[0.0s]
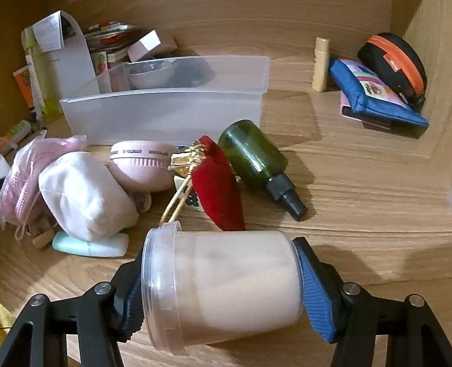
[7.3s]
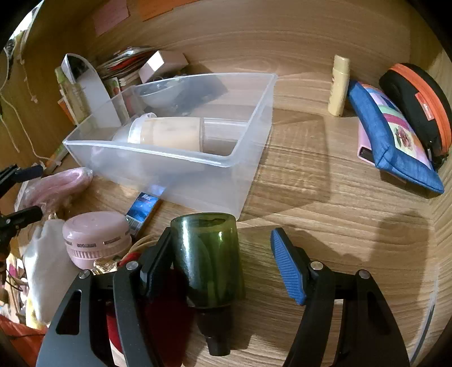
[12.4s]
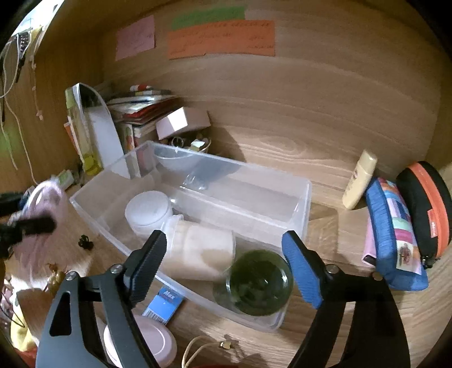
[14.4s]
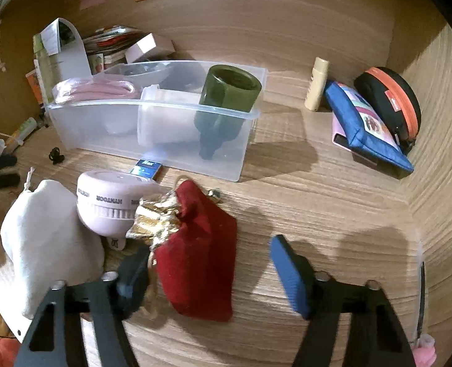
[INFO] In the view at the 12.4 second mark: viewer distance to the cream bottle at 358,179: 21 centimeters
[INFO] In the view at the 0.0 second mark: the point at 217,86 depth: 36 centimeters
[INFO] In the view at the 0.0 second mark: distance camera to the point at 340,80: 32 centimeters
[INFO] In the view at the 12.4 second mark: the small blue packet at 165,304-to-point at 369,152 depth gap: 4 centimeters
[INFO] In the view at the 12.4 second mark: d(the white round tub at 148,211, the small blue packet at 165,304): 12 centimeters
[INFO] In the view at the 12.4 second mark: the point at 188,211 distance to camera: 25 centimeters
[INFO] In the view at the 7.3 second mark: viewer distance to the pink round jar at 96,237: 9 centimeters
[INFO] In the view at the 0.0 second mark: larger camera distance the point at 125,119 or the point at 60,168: the point at 125,119
